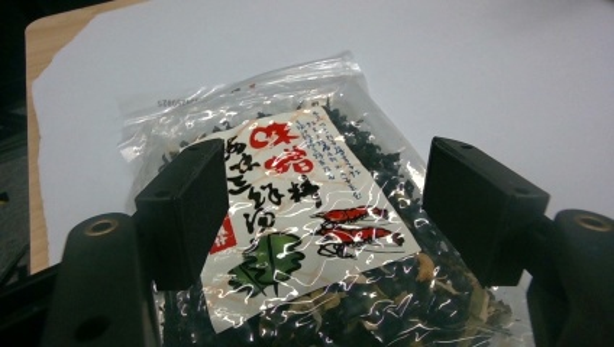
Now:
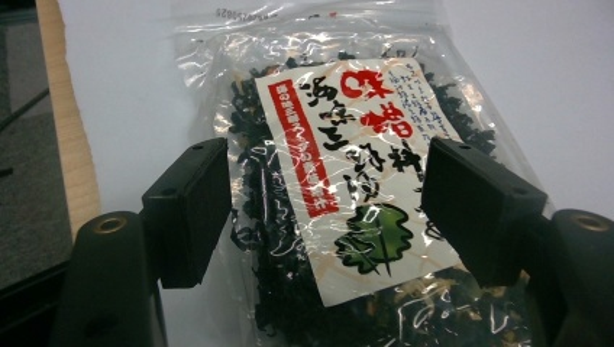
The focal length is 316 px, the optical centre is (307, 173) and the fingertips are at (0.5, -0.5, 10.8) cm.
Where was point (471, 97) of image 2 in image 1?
[380, 128]
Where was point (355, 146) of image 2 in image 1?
[257, 188]
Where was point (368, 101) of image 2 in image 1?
[273, 149]
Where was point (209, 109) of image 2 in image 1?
[140, 180]
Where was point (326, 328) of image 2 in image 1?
out of view
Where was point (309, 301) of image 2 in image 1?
[202, 330]
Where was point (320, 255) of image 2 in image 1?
[214, 286]
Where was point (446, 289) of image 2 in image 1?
[336, 302]
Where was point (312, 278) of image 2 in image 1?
[205, 308]
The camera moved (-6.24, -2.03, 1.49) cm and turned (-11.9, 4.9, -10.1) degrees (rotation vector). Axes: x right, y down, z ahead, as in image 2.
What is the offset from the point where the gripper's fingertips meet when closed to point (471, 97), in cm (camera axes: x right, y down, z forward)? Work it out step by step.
Same point in image 1: (380, 128)
Lens distortion: small
With the camera's turn undone = (380, 128) rotated by (11.9, -4.9, 10.1) degrees = (368, 72)
Shift in x = 368 − 471 = -103 px
Pixels from centre = 368 − 307 = 61 px
Depth = (focal length × move right − pixels from centre × move ahead) / shift = (316 × (-6.24) − 61 × 1.49) / (-103) = (-1971.84 − 90.89) / (-103) = -2062.73 / (-103) = 20.0 cm
Right of the camera ≈ 10.5 cm
Down from the camera ≈ -4.9 cm
From the fingertips = (right, down, depth) − fingertips = (10.5, -4.9, 20.0) − (0.5, -0.5, 10.8) = (10.0, -4.4, 9.2) cm
Between the fingers? no
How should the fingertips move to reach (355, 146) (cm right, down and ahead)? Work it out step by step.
Same point in image 1: (257, 188)
Lens distortion: small
With the camera's turn undone = (257, 188) rotated by (11.9, -4.9, 10.1) degrees = (232, 110)
Shift in x = 232 − 355 = -123 px
Pixels from centre = 232 − 307 = -75 px
Depth = (focal length × move right − pixels from centre × move ahead) / shift = (316 × (-6.24) − (-75) × 1.49) / (-123) = (-1971.84 − (-111.75)) / (-123) = -1860.09 / (-123) = 15.1 cm
Right of the camera = (x − centre x) × depth / focal length = (355 − 307) × 15.1 / 316 = 2.3 cm
Down from the camera = (y − centre y) × depth / focal length = (146 − 173) × 15.1 / 316 = -1.3 cm
From the fingertips = (right, down, depth) − fingertips = (2.3, -1.3, 15.1) − (0.5, -0.5, 10.8) = (1.8, -0.8, 4.3) cm
Between the fingers? no
